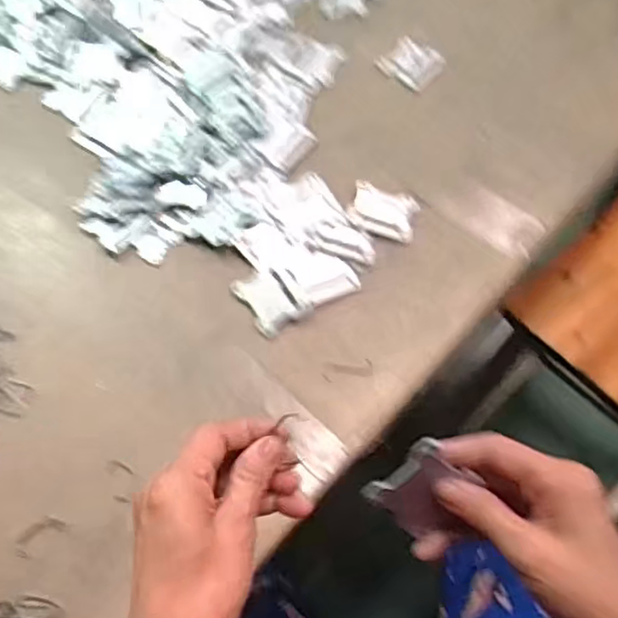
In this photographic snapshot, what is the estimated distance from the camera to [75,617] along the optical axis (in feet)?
1.368

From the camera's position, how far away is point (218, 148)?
1.892 feet

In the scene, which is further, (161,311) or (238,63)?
(238,63)

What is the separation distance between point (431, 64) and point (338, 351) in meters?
0.314

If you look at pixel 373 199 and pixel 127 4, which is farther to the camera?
pixel 127 4

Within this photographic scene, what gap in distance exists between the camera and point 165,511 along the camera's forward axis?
0.285 meters

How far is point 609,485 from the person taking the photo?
1.122 meters

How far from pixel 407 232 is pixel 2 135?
38.4 centimetres

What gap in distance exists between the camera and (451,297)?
1.705ft

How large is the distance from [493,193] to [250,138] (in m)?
0.217

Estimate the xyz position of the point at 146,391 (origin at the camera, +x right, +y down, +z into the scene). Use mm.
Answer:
(-122, 62, 485)

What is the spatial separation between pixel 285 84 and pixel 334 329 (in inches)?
10.11

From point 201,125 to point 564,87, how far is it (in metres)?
0.330

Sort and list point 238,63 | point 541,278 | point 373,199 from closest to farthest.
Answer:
point 373,199 < point 238,63 < point 541,278

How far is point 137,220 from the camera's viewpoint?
55.0 centimetres

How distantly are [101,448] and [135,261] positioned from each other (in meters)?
0.159

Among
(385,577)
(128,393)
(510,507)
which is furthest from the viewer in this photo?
(385,577)

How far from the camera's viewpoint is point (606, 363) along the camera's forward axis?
2.174 ft

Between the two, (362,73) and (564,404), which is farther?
(564,404)

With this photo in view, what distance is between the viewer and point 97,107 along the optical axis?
0.611 meters

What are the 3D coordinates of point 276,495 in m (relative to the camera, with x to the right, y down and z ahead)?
(-0.017, 0.099, 0.345)

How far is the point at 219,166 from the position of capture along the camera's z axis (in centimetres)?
57.0

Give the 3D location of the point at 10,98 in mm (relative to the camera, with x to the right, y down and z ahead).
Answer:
(-286, -202, 631)
